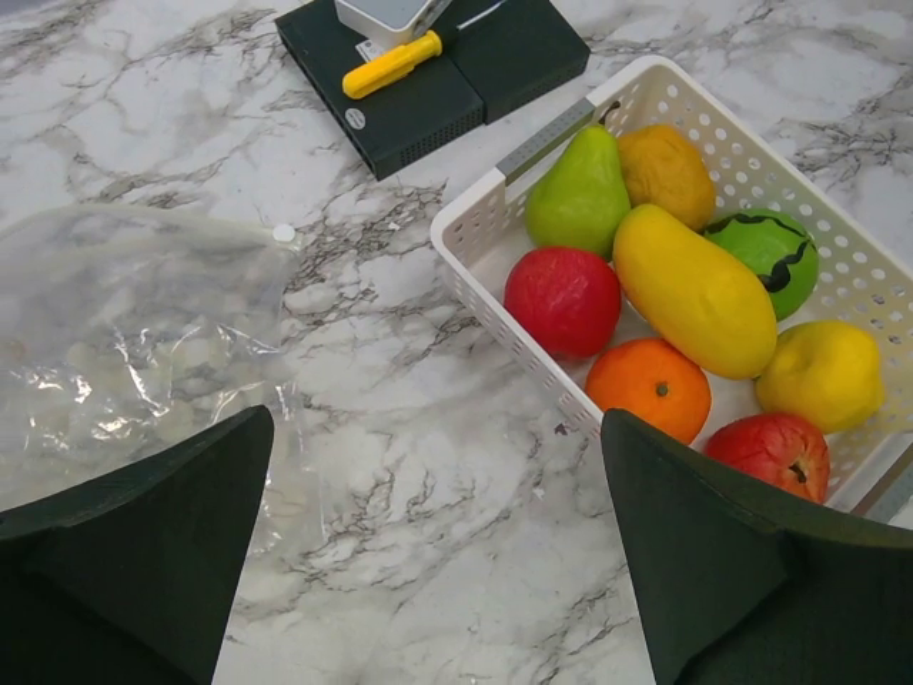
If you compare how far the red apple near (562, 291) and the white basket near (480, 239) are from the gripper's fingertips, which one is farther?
white basket
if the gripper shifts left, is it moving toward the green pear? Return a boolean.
False
